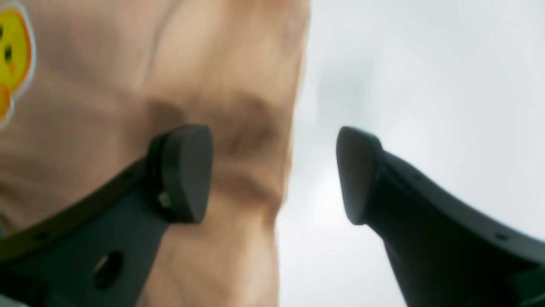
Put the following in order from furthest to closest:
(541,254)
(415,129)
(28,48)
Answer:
(415,129) > (28,48) > (541,254)

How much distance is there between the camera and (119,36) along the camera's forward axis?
0.153 meters

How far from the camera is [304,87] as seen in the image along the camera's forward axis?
185 mm

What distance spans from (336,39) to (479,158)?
6.76 inches

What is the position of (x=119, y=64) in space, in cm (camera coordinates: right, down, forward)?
(-10.2, -5.9, 15.4)

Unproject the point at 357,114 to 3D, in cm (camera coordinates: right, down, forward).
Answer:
(7.0, -3.3, 19.3)

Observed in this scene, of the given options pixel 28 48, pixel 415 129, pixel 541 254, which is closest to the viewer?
pixel 541 254

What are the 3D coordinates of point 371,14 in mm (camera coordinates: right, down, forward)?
(77, -109, 182)

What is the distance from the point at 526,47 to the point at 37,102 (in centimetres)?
38.9

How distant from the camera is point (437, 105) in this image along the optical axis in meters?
0.200

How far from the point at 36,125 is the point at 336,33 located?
224mm

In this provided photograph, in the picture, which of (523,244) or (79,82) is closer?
(523,244)

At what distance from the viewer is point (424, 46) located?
19.1cm

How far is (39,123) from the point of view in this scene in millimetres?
156

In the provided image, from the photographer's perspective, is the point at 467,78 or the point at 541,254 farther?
the point at 467,78

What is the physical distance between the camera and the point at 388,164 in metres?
0.074

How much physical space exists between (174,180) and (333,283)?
0.197 meters

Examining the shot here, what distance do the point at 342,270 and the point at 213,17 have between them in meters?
0.231

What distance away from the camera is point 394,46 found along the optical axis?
188mm

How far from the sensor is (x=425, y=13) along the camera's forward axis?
0.611ft

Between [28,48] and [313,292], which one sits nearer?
[28,48]

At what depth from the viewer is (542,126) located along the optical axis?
0.216m

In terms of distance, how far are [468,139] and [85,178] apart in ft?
1.029
